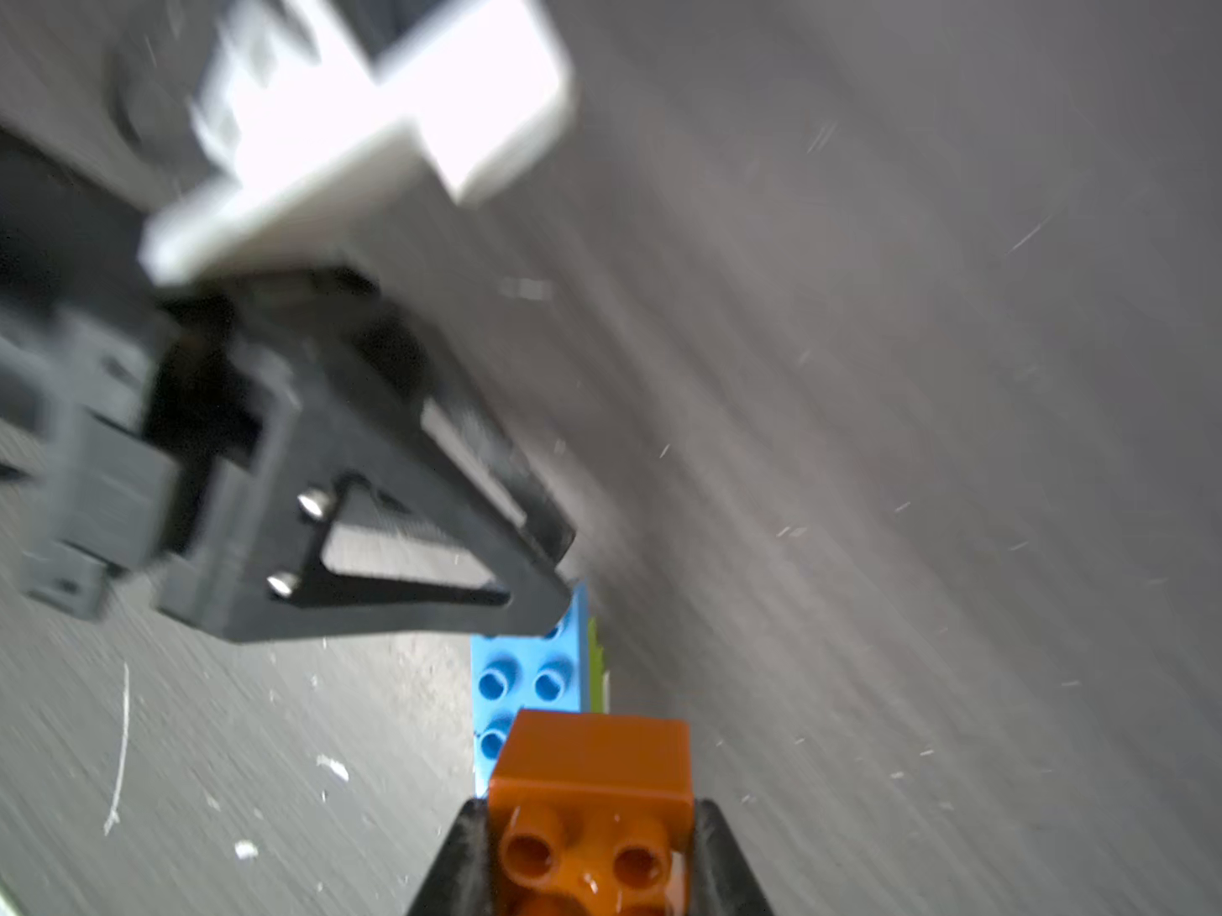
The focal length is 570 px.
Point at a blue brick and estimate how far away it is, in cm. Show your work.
Position in the image: (523, 669)
Edges: (472, 690), (589, 688)
Span in the image = √((589 - 472)² + (690 - 688)²) = 117 px
Real span ≈ 3.2 cm
Distance from the camera = focal length × real span / span in the image = 570 × 3.2 / 117 = 15.6 cm
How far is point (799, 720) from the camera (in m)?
0.226
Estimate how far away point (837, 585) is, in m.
0.221
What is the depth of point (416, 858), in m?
0.250
